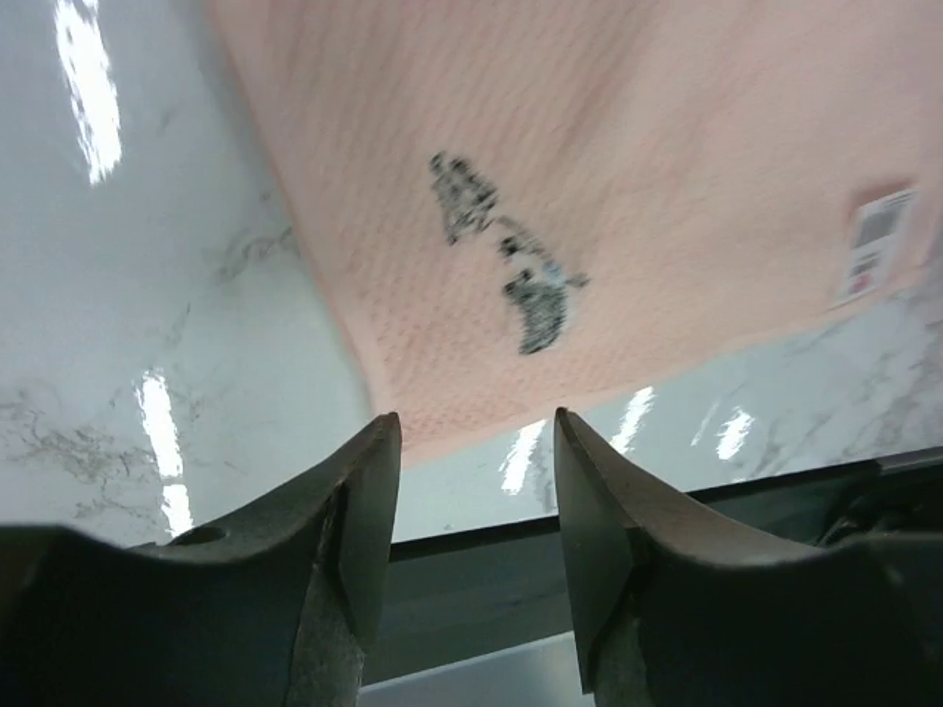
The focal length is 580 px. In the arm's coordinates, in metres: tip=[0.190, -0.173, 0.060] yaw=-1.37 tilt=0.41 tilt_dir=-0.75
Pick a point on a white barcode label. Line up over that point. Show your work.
White barcode label: at (878, 220)
Spot straight below the gripper: (417, 313)
Gap right in the picture ≈ 0.201 m
Gap up in the picture ≈ 0.003 m
Picture right, in the arm's axes = (cos(yaw), sin(yaw)) = (cos(-1.37), sin(-1.37)) = (0.199, -0.980)
Picture up, in the arm's axes = (-sin(yaw), cos(yaw)) = (0.980, 0.199)
Move = gap right * picture right + gap up * picture up = 0.201 * (0.199, -0.980) + 0.003 * (0.980, 0.199) = (0.043, -0.196) m
New position = tip + move = (0.190, -0.173) + (0.043, -0.196) = (0.233, -0.369) m
Distance to move = sqrt(0.043^2 + (-0.196)^2) = 0.201 m
Lined up to begin with (within 0.02 m)? 0.201 >= 0.02, so no
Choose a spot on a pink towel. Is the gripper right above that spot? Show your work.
Pink towel: at (557, 202)
Spot straight below the gripper: (417, 313)
Gap right in the picture ≈ 0.049 m
Gap up in the picture ≈ 0.033 m
Picture right, in the arm's axes = (cos(yaw), sin(yaw)) = (cos(-1.37), sin(-1.37)) = (0.199, -0.980)
Picture up, in the arm's axes = (-sin(yaw), cos(yaw)) = (0.980, 0.199)
Move = gap right * picture right + gap up * picture up = 0.049 * (0.199, -0.980) + 0.033 * (0.980, 0.199) = (0.042, -0.041) m
New position = tip + move = (0.190, -0.173) + (0.042, -0.041) = (0.232, -0.214) m
Distance to move = sqrt(0.042^2 + (-0.041)^2) = 0.059 m
Lined up (within 0.02 m)? 0.059 >= 0.02, so no
